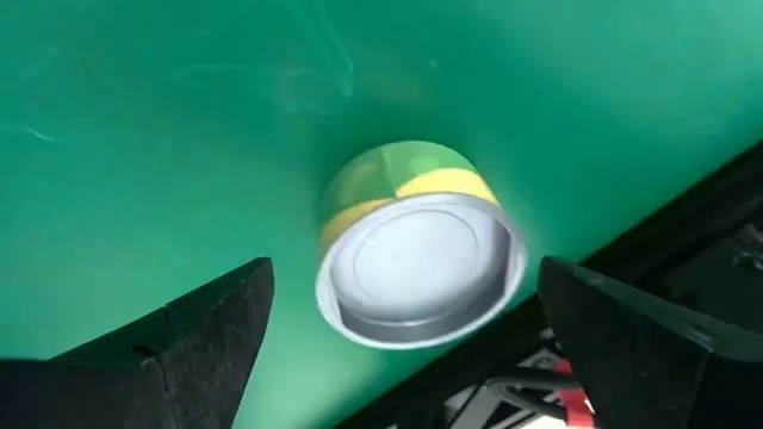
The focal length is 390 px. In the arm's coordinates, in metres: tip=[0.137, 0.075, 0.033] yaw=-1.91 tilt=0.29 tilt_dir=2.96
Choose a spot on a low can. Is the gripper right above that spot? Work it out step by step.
Low can: at (416, 262)
Spot straight below the gripper: (412, 250)
Error right in the picture ≈ 0.001 m
Error up in the picture ≈ -0.006 m
Picture right, in the arm's axes = (cos(yaw), sin(yaw)) = (cos(-1.91), sin(-1.91)) = (-0.333, -0.943)
Picture up, in the arm's axes = (-sin(yaw), cos(yaw)) = (0.943, -0.333)
Move = error right * picture right + error up * picture up = 0.001 * (-0.333, -0.943) + (-0.006) * (0.943, -0.333) = (-0.006, 0.001) m
Goal = tip + move = (0.137, 0.075) + (-0.006, 0.001) = (0.131, 0.076) m
Length of the move = sqrt((-0.006)^2 + 0.001^2) = 0.006 m
Lined up (within 0.02 m)? 0.006 < 0.02, so yes
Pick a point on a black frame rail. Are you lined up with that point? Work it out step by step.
Black frame rail: at (668, 227)
Spot straight below the gripper: (412, 250)
Error right in the picture ≈ 0.110 m
Error up in the picture ≈ -0.020 m (measured parallel to the ground, though from here the point appears above the landing spot)
Picture right, in the arm's axes = (cos(yaw), sin(yaw)) = (cos(-1.91), sin(-1.91)) = (-0.333, -0.943)
Picture up, in the arm's axes = (-sin(yaw), cos(yaw)) = (0.943, -0.333)
Move = error right * picture right + error up * picture up = 0.110 * (-0.333, -0.943) + (-0.020) * (0.943, -0.333) = (-0.055, -0.097) m
Goal = tip + move = (0.137, 0.075) + (-0.055, -0.097) = (0.082, -0.022) m
Length of the move = sqrt((-0.055)^2 + (-0.097)^2) = 0.112 m
Lined up (within 0.02 m)? 0.112 >= 0.02, so no
